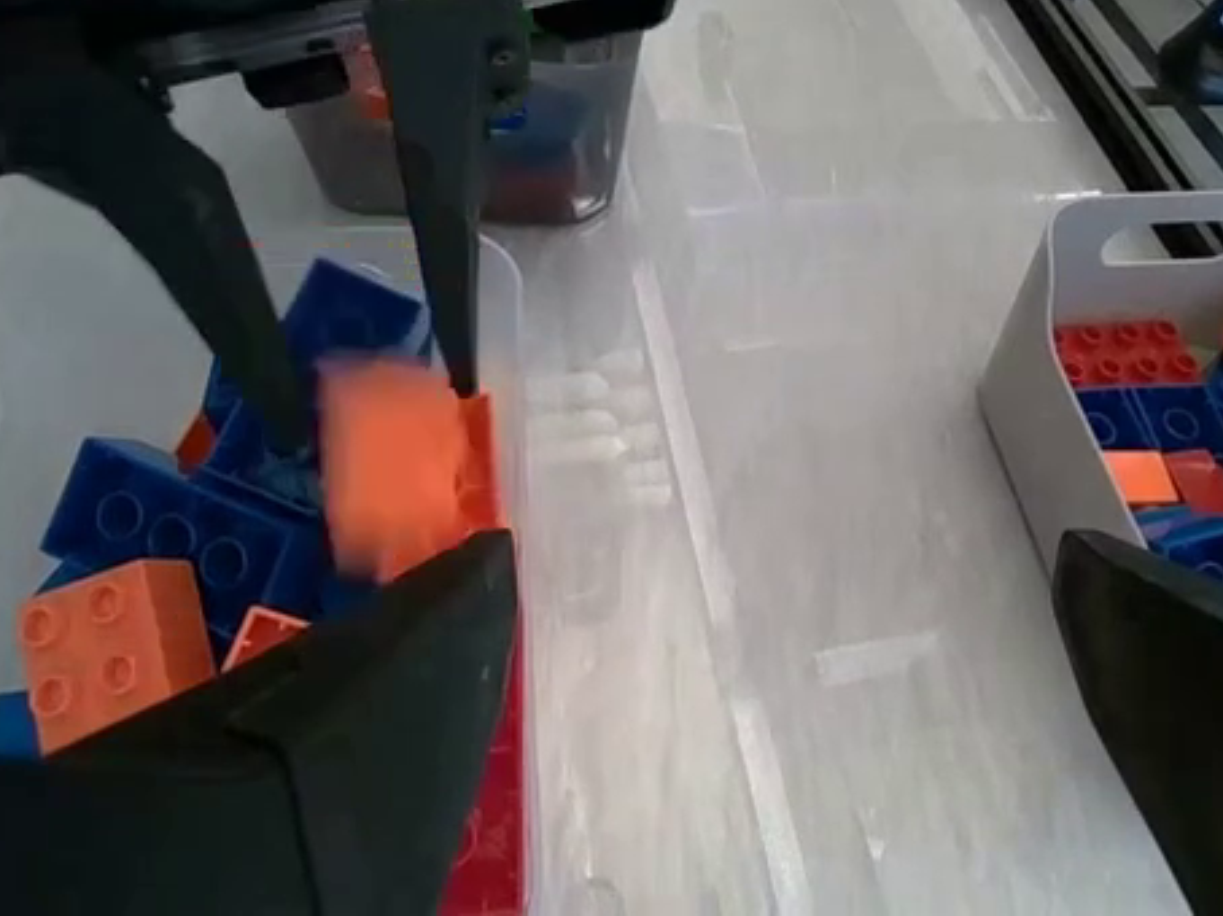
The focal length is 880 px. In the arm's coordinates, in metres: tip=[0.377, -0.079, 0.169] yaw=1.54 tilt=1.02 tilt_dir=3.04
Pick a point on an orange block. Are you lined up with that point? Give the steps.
Orange block: pixel (394, 472)
Where the gripper would land if it went straight down: (669, 870)
Error right in the picture ~ -0.065 m
Error up in the picture ~ 0.047 m
Picture right, in the arm's axes = (cos(yaw), sin(yaw)) = (cos(1.54), sin(1.54)) = (0.031, 1.000)
Picture up, in the arm's axes = (-sin(yaw), cos(yaw)) = (-1.000, 0.031)
Move = error right * picture right + error up * picture up = -0.065 * (0.031, 1.000) + 0.047 * (-1.000, 0.031) = (-0.049, -0.064) m
New position = tip + move = (0.377, -0.079) + (-0.049, -0.064) = (0.328, -0.143) m
Length of the move = sqrt((-0.049)**2 + (-0.064)**2) = 0.081 m
Lined up (within 0.02 m)? 0.081 >= 0.02, so no
